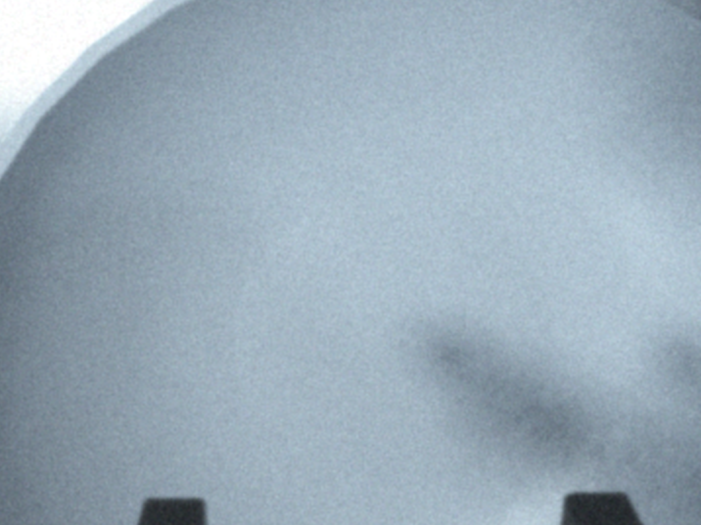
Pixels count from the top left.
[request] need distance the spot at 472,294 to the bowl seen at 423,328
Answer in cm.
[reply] About 1.5 cm, straight-line.
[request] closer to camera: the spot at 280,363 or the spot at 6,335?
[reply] The spot at 6,335, I think.
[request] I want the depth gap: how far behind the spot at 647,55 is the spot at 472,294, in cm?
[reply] The spot at 472,294 is farther by 4.7 cm.
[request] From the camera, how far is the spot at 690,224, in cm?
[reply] I'd estimate 19.3 cm.
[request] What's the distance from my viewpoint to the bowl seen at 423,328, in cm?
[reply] I'd say 21.7 cm.
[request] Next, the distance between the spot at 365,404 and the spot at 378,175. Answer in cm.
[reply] Roughly 5.9 cm.
